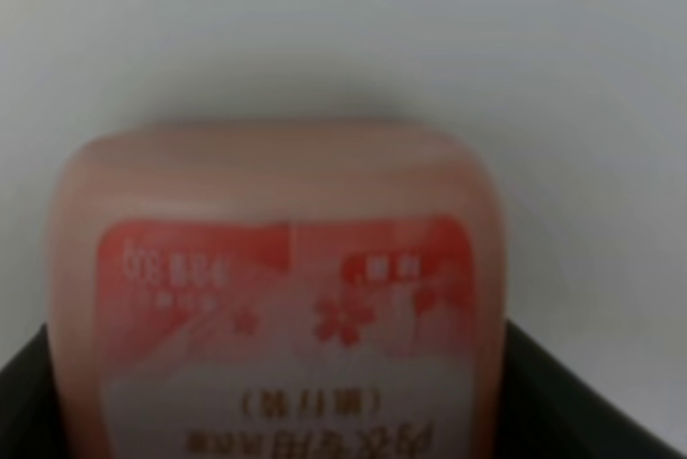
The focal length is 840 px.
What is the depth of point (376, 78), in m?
0.117
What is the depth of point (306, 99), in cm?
11.7
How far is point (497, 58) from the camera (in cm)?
11.8
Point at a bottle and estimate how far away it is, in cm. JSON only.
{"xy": [276, 291], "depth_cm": 8.8}
